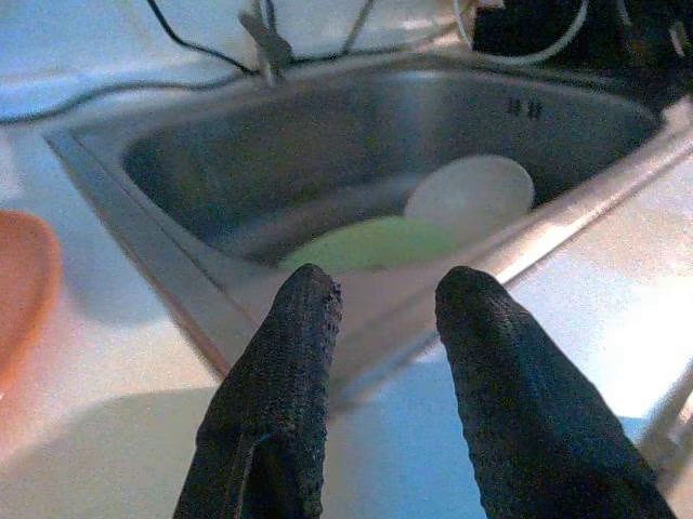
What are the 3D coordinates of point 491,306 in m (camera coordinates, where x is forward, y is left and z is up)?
(0.082, -0.027, -0.009)

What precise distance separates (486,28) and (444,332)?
0.662 meters

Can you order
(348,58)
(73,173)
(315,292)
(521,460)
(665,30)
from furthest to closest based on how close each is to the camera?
(348,58) → (665,30) → (73,173) → (315,292) → (521,460)

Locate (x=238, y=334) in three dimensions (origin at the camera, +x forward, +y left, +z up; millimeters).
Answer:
(174, 44, -29)

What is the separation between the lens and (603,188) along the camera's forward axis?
277 mm

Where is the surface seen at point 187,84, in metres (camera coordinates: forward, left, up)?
(0.514, 0.192, 0.210)

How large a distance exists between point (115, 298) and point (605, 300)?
8.71 inches

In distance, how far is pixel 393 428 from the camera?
0.139 metres

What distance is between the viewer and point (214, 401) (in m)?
0.069

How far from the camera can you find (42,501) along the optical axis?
0.418 feet

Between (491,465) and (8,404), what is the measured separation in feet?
0.552

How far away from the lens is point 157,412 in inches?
5.91

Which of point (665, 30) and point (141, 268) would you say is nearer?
point (141, 268)

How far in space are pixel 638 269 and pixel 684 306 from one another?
2.8 centimetres

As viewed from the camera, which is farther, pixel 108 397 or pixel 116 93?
pixel 116 93

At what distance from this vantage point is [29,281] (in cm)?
19.5

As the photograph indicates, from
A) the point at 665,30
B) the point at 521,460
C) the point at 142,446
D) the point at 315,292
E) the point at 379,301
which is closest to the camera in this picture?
the point at 521,460

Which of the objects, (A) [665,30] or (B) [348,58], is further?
(B) [348,58]

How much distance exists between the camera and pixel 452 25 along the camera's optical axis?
745 mm

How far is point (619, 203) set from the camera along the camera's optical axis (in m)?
0.264

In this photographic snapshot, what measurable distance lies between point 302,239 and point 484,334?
0.483 meters

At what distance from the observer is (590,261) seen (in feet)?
0.701

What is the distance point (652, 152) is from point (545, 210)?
156mm
